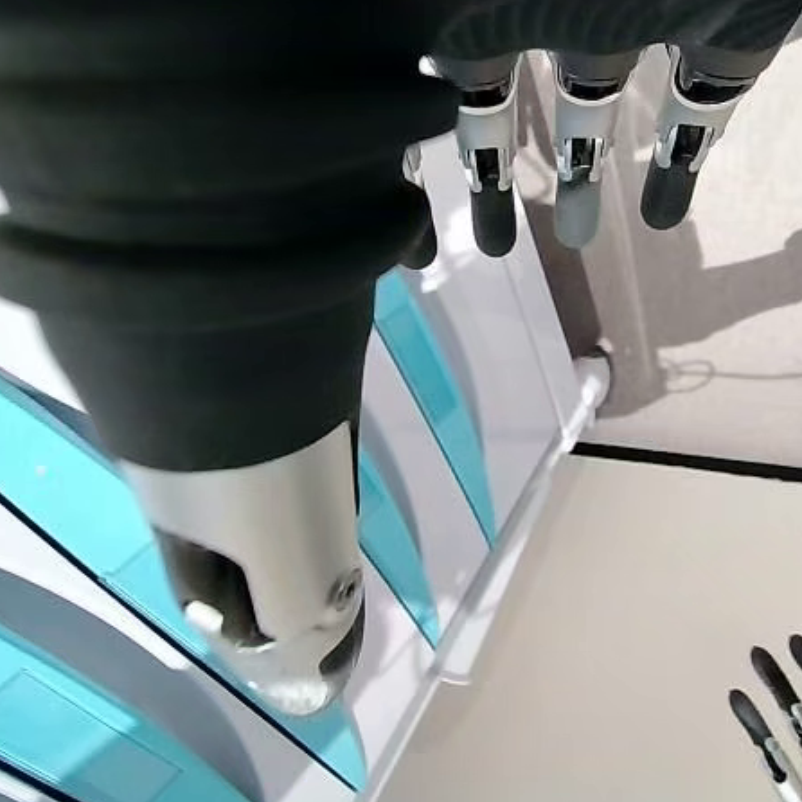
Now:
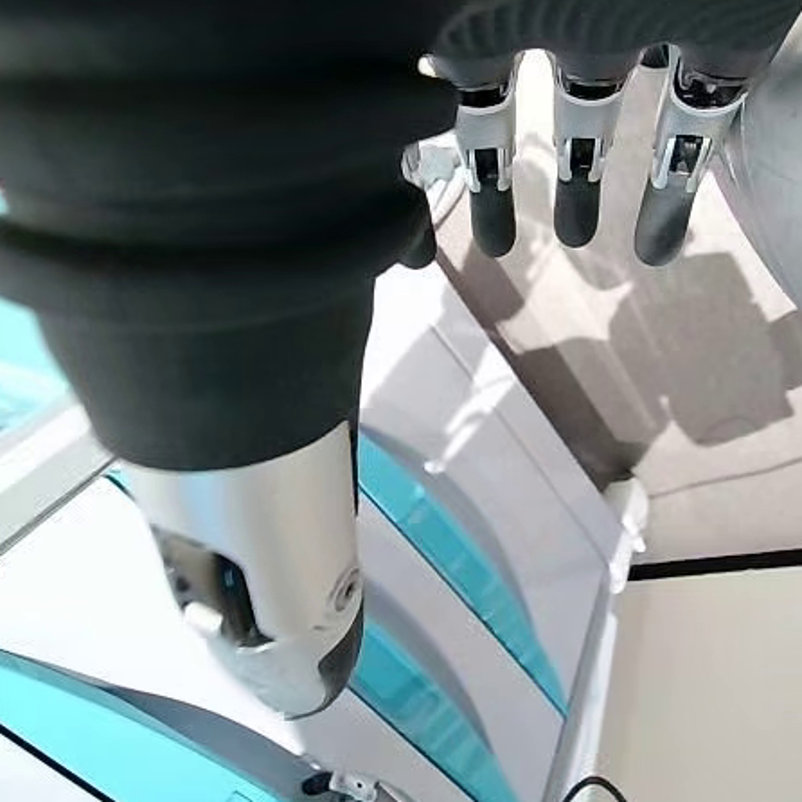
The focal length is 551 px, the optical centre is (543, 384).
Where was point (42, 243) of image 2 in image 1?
on the gripper
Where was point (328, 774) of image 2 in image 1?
hidden
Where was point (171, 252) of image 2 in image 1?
on the gripper
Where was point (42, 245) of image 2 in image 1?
on the gripper
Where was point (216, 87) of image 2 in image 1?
on the gripper
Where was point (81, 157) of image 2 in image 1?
on the gripper
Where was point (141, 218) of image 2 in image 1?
on the gripper
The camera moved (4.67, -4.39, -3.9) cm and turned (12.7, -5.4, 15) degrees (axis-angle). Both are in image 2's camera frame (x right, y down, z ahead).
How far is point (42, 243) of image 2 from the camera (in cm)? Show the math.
Same point in image 1: it moves with the camera, so can't triangulate
Depth ≈ 5.2 cm
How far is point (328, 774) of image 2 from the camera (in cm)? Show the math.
Same point in image 1: hidden, so can't triangulate
Depth ≈ 41.5 cm
